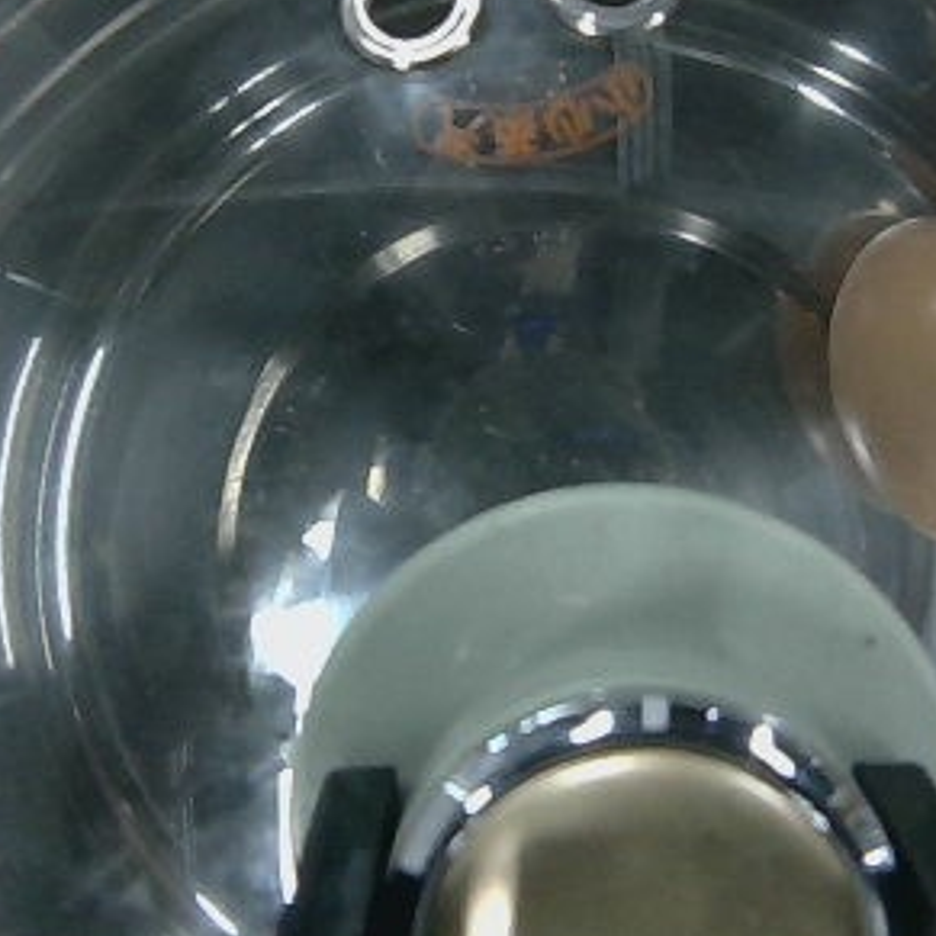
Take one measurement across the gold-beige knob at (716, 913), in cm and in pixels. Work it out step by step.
Actual span ~ 4.0 cm
Edge pixels: (422, 913), (876, 913)
Apparent span = 876 - 422 = 454 px
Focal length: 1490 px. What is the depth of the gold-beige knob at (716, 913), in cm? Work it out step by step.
Distance = focal length * actual span / apparent span = 1490 * 4.0 / 454 = 13.1 cm
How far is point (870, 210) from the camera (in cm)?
26.8
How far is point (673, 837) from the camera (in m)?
0.131
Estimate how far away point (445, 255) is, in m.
0.280
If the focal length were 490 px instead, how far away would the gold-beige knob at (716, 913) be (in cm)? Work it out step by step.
Distance = focal length * actual span / apparent span = 490 * 4.0 / 454 = 4.3 cm
